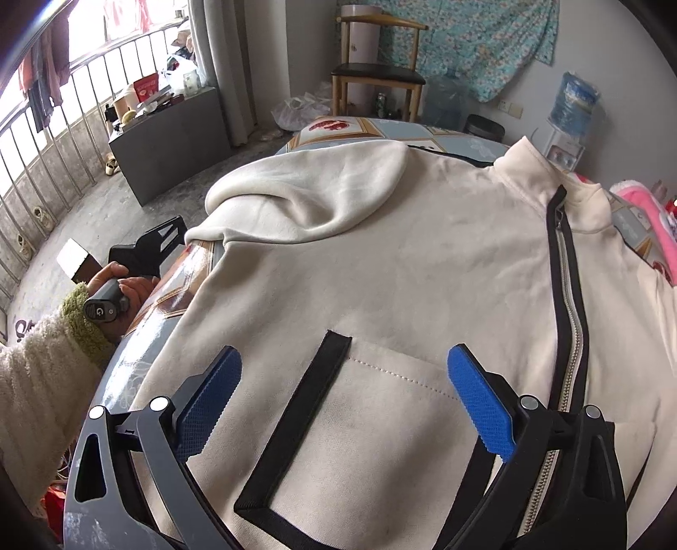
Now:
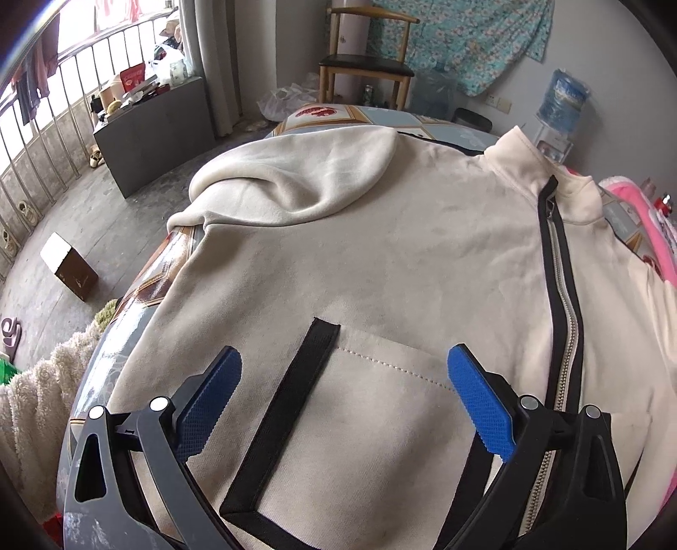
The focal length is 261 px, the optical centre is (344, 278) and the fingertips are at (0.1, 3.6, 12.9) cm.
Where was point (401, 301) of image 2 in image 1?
[410, 314]
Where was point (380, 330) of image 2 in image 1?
[389, 342]
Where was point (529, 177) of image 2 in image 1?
[537, 188]
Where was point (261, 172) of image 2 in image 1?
[276, 189]
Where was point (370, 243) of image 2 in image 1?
[382, 258]
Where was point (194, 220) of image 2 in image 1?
[213, 236]
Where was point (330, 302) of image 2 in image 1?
[343, 316]
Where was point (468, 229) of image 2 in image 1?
[476, 242]
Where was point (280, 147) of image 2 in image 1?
[294, 164]
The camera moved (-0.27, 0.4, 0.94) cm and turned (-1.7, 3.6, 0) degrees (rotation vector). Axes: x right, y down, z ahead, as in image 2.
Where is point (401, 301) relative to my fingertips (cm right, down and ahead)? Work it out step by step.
Match in image 1: (410, 314)
Lens distortion: small
Without the rotation = (410, 314) rotated by (1.7, -3.6, 0) degrees = (393, 306)
Disparity in x = 393 - 401 = -8 px, too small to triangulate
Estimated depth ≈ 13.9 cm
Right of the camera = (x - centre x) * depth / focal length = (401 - 344) * 13.9 / 261 = 3.0 cm
Down from the camera = (y - centre y) * depth / focal length = (301 - 278) * 13.9 / 261 = 1.2 cm
From the fingertips = (right, down, depth) - fingertips = (3.0, 1.2, 13.9) - (0.1, 3.6, 12.9) = (2.9, -2.4, 1.0) cm
Would the fingertips close on that exact spot? no
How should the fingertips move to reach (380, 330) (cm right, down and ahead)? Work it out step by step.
Match in image 1: (389, 342)
Lens distortion: small
Without the rotation = (389, 342) rotated by (1.7, -3.6, 0) degrees = (372, 333)
Disparity in x = 372 - 380 = -8 px, too small to triangulate
Estimated depth ≈ 13.1 cm
Right of the camera = (x - centre x) * depth / focal length = (380 - 344) * 13.1 / 261 = 1.8 cm
Down from the camera = (y - centre y) * depth / focal length = (330 - 278) * 13.1 / 261 = 2.6 cm
From the fingertips = (right, down, depth) - fingertips = (1.8, 2.6, 13.1) - (0.1, 3.6, 12.9) = (1.7, -1.0, 0.2) cm
Would the fingertips close on that exact spot? yes
